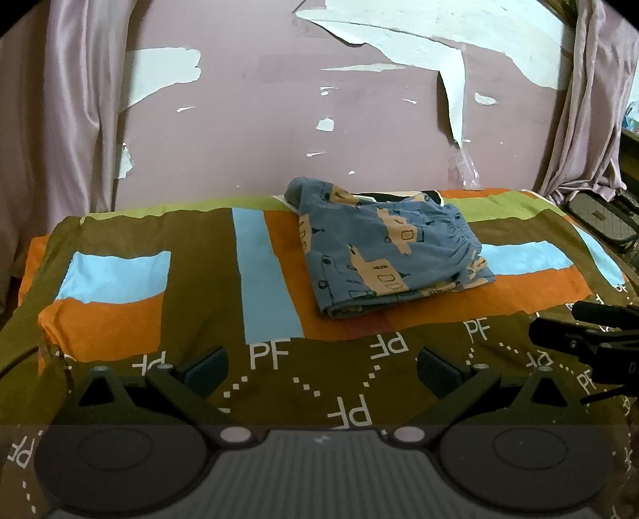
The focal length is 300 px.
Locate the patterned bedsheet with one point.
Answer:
(200, 280)

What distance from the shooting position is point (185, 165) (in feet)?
1.347

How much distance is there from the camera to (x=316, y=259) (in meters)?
0.279

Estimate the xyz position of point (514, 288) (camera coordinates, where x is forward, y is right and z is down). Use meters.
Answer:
(0.328, 0.246, 0.022)

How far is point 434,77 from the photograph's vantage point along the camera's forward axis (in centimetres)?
42.3

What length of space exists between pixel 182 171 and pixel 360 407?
42.1cm

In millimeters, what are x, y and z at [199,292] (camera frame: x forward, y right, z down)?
(259, -116, 19)

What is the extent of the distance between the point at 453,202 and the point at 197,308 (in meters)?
0.458

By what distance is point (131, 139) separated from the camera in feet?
1.163

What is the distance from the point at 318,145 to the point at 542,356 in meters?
0.438

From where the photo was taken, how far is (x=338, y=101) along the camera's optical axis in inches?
16.53

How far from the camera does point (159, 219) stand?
32.4 cm

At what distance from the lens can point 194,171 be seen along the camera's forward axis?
1.384 ft

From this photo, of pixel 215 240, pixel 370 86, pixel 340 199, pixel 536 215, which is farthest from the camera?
pixel 536 215

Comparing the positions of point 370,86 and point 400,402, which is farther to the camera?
point 370,86

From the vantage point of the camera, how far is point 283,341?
0.760 feet

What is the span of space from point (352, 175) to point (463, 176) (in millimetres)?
231

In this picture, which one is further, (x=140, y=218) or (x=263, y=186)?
(x=263, y=186)
